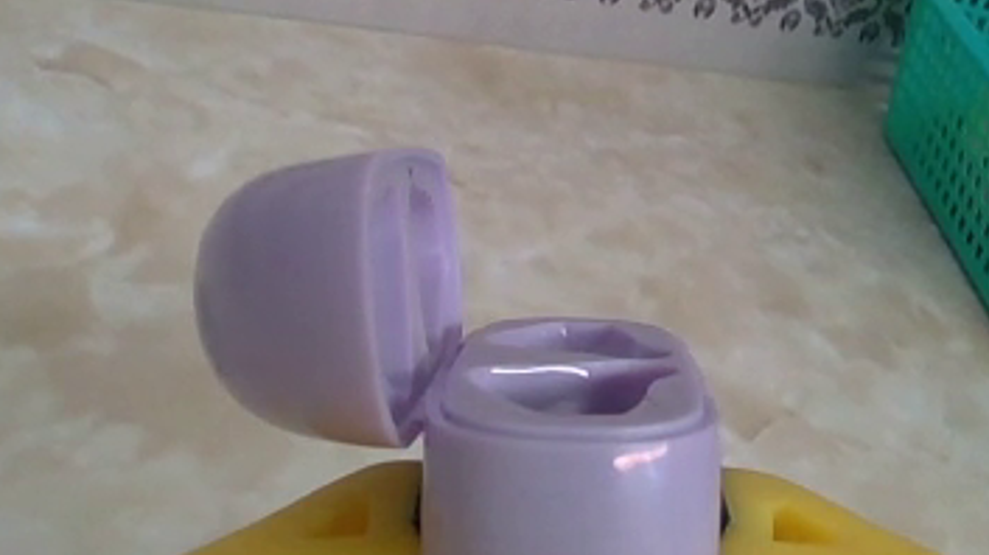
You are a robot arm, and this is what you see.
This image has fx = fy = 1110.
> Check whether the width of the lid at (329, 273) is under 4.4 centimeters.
Yes
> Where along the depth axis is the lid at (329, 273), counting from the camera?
It's about 8.2 centimeters away.
